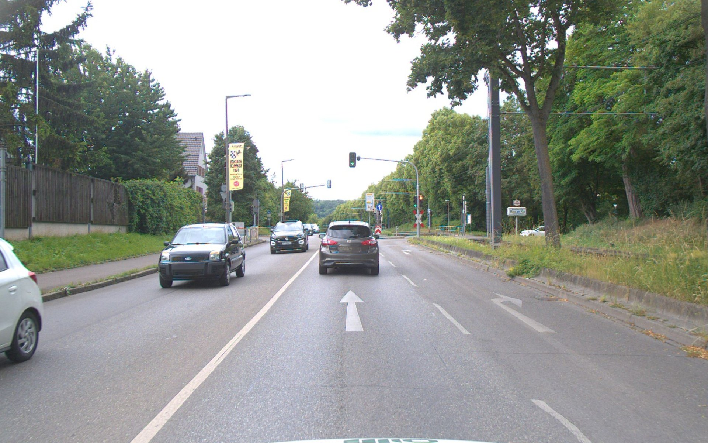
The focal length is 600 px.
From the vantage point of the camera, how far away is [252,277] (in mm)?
16939

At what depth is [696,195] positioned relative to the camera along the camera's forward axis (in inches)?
1273

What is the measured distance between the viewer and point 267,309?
10421mm

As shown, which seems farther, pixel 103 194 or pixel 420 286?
pixel 103 194

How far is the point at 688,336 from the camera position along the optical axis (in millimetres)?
7857

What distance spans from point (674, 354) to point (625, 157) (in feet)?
101

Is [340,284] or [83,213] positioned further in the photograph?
[83,213]

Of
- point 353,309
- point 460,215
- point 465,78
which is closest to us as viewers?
point 353,309

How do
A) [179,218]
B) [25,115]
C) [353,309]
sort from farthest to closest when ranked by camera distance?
[179,218] → [25,115] → [353,309]

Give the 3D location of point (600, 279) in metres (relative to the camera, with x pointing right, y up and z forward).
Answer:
(4.90, -1.18, 12.10)

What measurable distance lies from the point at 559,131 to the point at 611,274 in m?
33.5

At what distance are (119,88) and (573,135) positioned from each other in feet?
106

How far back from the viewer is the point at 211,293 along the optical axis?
1342cm

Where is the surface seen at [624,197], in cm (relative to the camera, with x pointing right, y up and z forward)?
(2134, 155, 4805)

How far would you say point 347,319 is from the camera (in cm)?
932

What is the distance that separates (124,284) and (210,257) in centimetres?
326

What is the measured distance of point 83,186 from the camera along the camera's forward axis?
2593 cm

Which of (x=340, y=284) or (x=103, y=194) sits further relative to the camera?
(x=103, y=194)

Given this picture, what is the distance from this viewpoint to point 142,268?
2019 cm

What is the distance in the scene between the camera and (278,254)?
28.8 metres

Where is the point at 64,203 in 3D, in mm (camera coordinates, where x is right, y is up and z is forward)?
(-11978, 559, 24152)

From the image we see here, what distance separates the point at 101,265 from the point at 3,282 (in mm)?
15529

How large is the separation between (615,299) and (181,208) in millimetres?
32518
